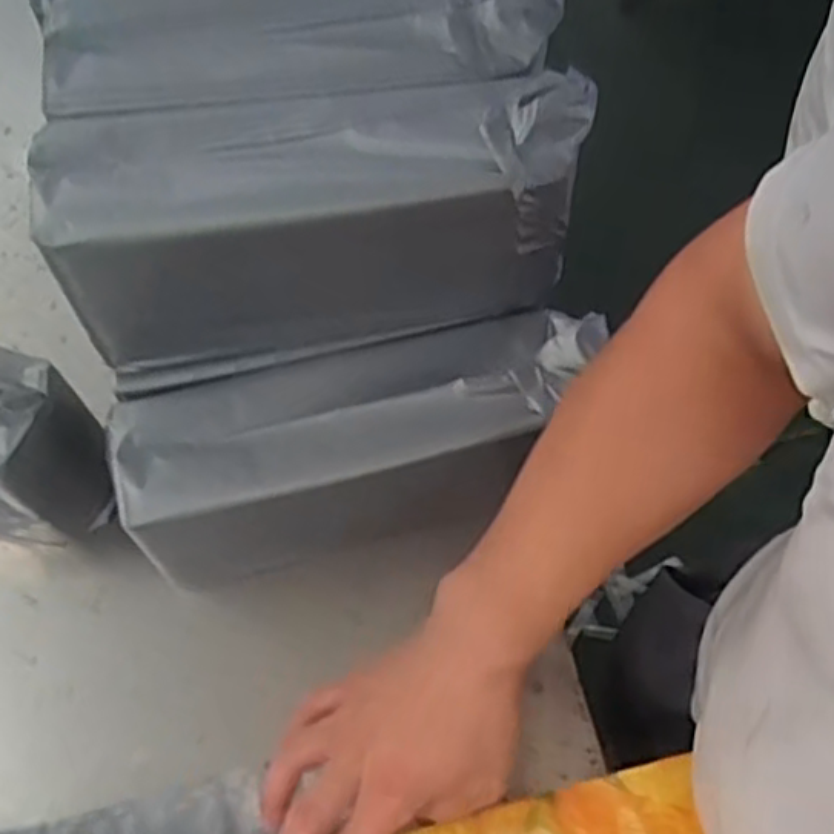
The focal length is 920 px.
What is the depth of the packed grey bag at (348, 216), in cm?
57.6
